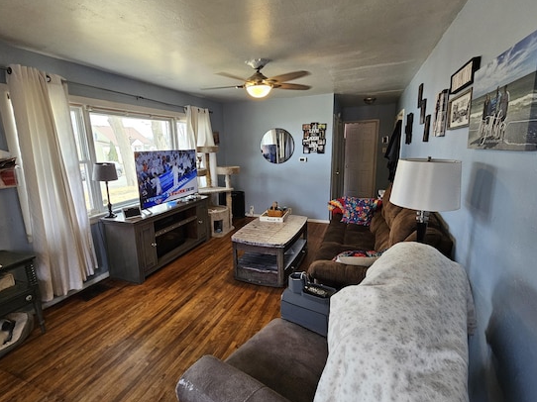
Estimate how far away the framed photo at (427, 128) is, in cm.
254.3
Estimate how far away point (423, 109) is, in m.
2.77
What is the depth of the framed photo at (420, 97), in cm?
294.9
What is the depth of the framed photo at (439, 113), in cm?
201.0
